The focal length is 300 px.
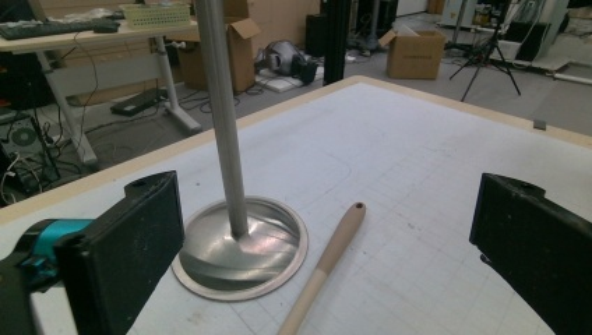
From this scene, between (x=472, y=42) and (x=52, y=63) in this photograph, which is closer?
(x=52, y=63)

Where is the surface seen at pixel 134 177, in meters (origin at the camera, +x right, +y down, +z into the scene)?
(-0.232, 0.015, 0.433)

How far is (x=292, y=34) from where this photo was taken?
3282mm

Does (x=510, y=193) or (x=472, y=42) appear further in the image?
(x=472, y=42)

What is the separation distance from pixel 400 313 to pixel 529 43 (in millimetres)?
3771

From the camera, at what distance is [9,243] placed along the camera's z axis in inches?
12.99

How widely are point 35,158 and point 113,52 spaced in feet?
2.61

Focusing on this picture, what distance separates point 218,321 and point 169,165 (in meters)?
0.27

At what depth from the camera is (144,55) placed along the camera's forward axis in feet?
5.98

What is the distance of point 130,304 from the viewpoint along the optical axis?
62mm

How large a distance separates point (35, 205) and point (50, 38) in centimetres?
125.9

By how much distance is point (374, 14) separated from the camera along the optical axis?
11.595 ft

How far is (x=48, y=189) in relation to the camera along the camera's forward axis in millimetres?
1401

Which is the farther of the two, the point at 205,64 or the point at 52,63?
the point at 52,63

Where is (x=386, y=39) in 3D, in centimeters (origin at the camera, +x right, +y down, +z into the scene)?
(80.9, -115.1, 272.3)

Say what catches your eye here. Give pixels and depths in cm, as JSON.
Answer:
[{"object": "spatula handle", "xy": [334, 247], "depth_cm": 30.9}]

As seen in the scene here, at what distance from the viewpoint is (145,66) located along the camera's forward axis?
1845 millimetres

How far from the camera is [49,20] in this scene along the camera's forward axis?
1473 mm
